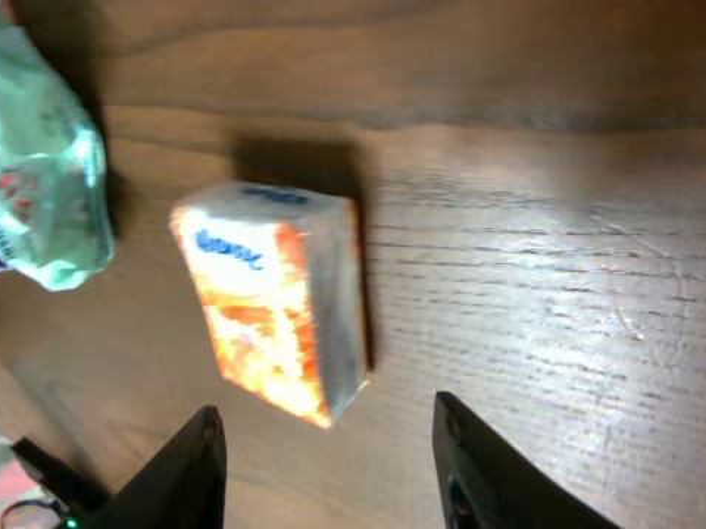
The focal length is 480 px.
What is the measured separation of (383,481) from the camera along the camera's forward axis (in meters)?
0.204

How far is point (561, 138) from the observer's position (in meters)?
0.106

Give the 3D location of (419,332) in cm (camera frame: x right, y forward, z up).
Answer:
(2.1, 15.4, -2.2)

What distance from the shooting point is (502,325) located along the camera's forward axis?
0.448 feet

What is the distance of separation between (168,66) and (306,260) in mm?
88

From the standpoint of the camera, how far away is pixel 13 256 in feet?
0.627

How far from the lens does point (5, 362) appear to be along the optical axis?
1.582ft

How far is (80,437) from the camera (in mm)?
457

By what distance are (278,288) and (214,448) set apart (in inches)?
2.06

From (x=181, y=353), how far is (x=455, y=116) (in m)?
0.196

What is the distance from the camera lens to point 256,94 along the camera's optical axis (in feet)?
0.467

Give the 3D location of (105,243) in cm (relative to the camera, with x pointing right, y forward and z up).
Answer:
(-11.3, 20.9, 1.0)

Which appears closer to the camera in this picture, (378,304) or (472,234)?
(472,234)

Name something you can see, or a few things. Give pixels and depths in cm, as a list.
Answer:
- packet (275,318): 13.6 cm

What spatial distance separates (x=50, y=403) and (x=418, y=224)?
481 mm

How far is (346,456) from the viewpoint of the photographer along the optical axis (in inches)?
8.28

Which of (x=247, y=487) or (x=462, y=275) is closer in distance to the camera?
(x=462, y=275)

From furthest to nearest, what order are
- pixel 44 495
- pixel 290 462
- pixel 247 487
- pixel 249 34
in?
pixel 44 495 > pixel 247 487 > pixel 290 462 > pixel 249 34
